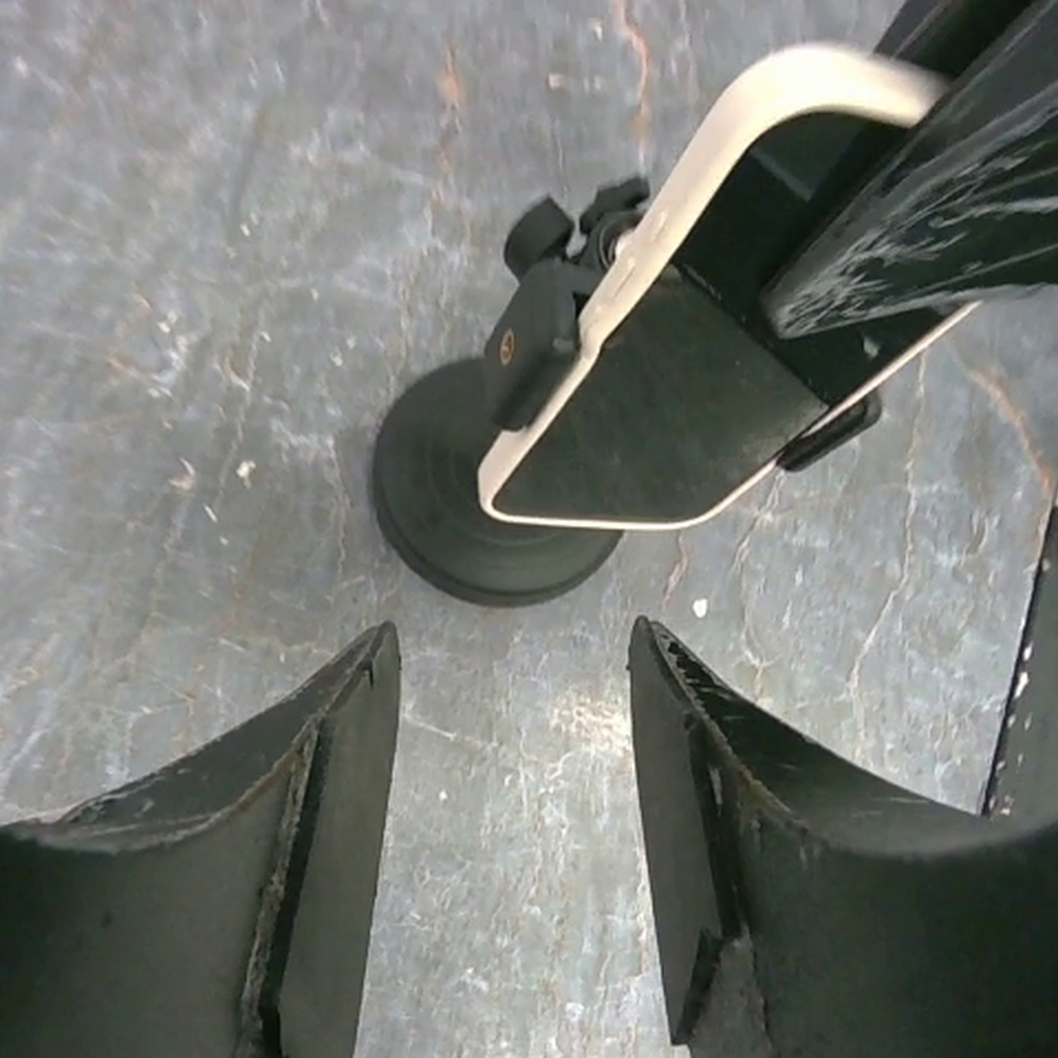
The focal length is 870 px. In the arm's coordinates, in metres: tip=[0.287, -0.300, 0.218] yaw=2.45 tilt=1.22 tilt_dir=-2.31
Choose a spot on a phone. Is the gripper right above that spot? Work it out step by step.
Phone: at (675, 408)
Going straight down, the gripper lands at: (444, 751)
Error right in the image ≈ 0.041 m
Error up in the image ≈ 0.061 m
Image right, in the arm's axes = (cos(yaw), sin(yaw)) = (cos(2.45), sin(2.45)) = (-0.770, 0.638)
Image up, in the arm's axes = (-sin(yaw), cos(yaw)) = (-0.638, -0.770)
Move = error right · image right + error up · image up = 0.041 · (-0.770, 0.638) + 0.061 · (-0.638, -0.770) = (-0.070, -0.021) m
Goal = tip + move = (0.287, -0.300) + (-0.070, -0.021) = (0.217, -0.321) m
Distance to move = √((-0.070)² + (-0.021)²) = 0.073 m
Lined up (within 0.02 m)? 0.073 ≥ 0.02, so no
